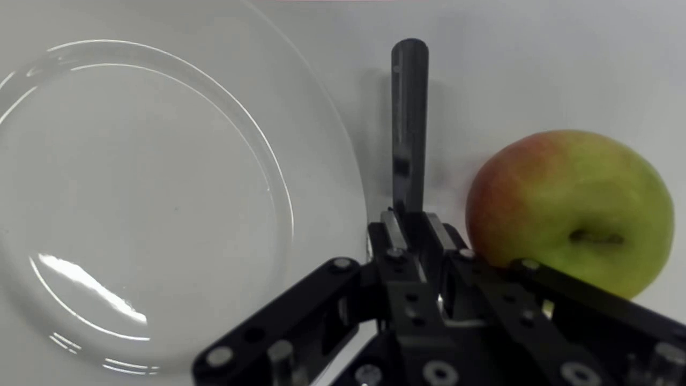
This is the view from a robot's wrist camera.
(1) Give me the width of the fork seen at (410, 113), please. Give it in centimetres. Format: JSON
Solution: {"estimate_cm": 1.5}
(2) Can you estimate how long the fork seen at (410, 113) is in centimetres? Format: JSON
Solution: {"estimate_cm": 7.7}
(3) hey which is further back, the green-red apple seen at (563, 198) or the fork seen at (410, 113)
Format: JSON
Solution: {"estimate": "fork"}
